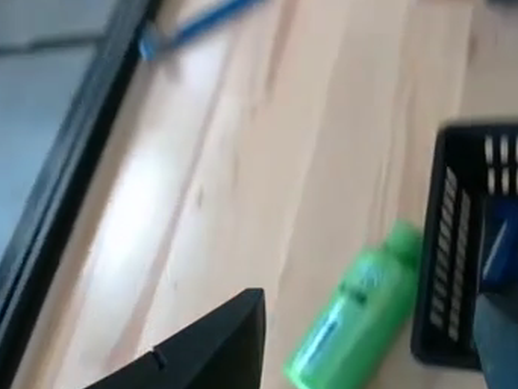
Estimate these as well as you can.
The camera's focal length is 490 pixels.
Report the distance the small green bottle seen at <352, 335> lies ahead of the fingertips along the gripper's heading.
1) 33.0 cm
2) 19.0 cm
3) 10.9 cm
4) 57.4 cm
3
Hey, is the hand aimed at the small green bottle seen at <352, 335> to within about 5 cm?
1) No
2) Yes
1
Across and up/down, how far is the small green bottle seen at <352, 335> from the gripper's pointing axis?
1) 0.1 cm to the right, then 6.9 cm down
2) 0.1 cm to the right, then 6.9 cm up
1
